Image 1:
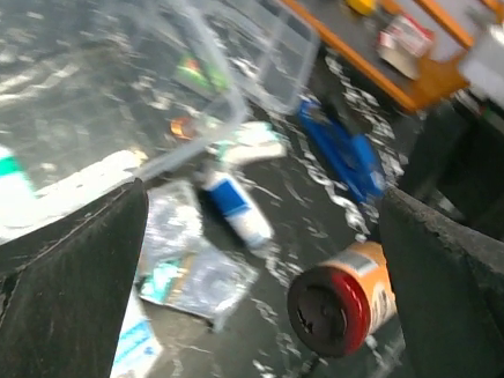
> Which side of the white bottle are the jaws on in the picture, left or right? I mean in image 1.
right
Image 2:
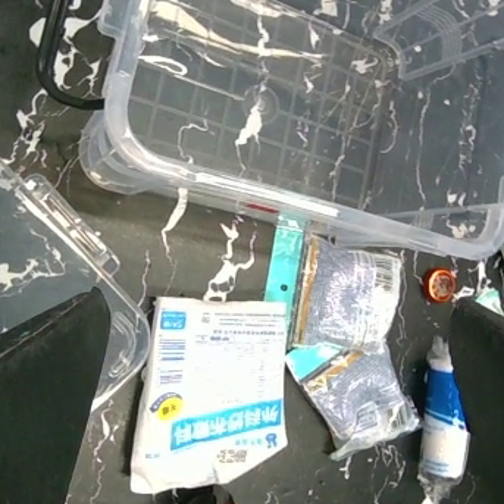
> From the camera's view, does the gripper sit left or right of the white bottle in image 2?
left
